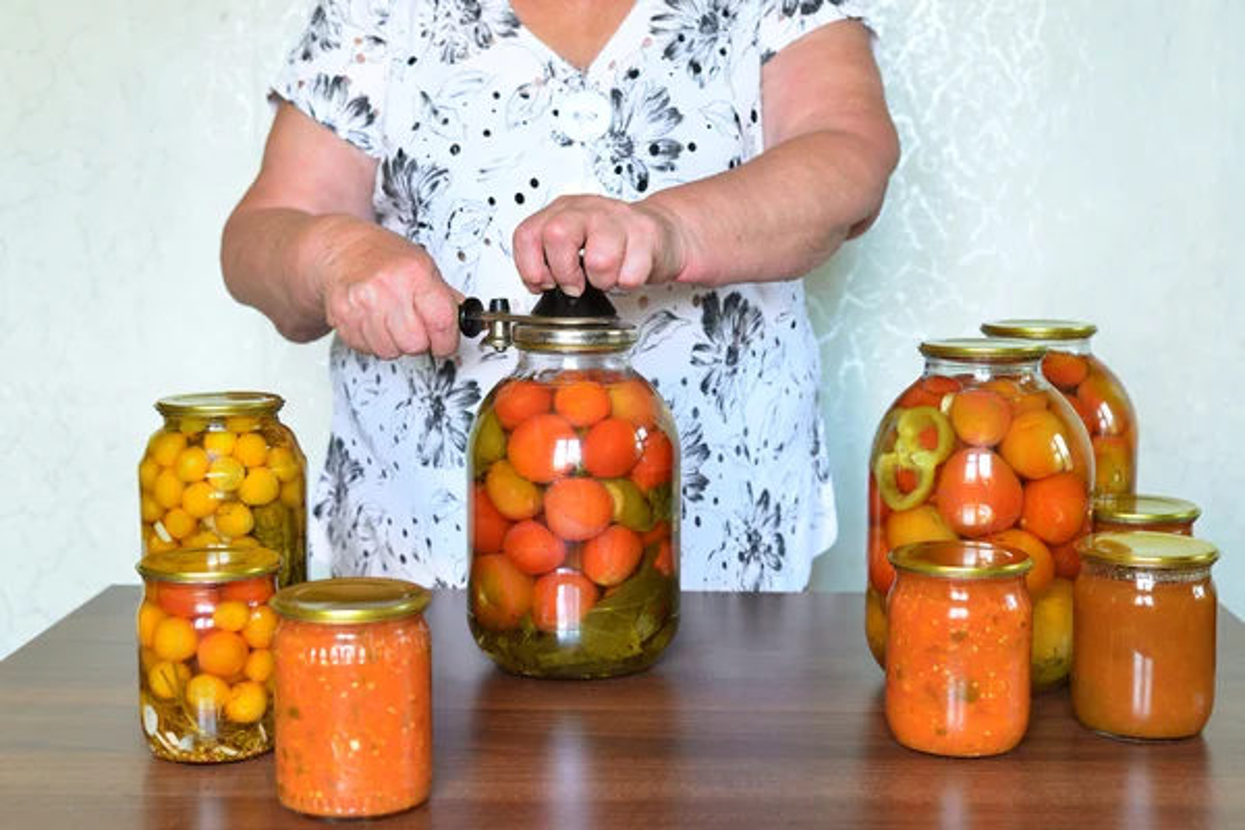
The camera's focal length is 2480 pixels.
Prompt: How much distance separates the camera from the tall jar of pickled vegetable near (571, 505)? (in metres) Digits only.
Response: 1.575

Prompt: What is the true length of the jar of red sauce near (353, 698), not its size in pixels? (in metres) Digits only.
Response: 0.137

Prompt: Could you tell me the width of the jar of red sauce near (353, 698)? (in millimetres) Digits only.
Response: 88

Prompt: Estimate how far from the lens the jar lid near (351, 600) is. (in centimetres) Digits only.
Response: 143.6

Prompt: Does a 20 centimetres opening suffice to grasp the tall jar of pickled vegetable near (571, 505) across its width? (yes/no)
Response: yes

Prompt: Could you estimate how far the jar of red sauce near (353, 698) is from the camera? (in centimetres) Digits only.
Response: 141.3

